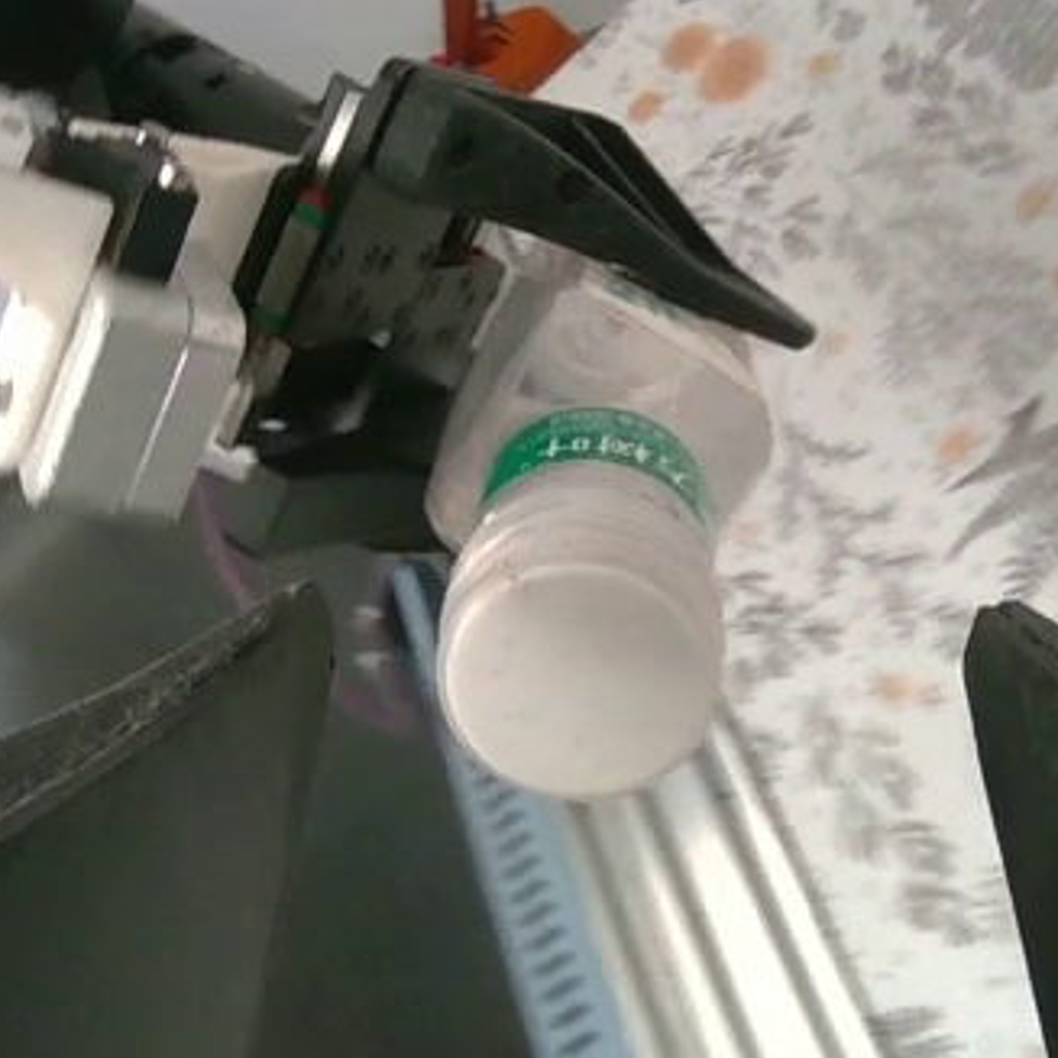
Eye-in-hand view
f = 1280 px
Q1. With respect to the bottle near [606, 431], does the white cap near [577, 632] appear down or up in the frame?
A1. Down.

Q2. Is the white cap near [577, 632] wider than 48 millimeters in width? Return a boolean.
A2. False

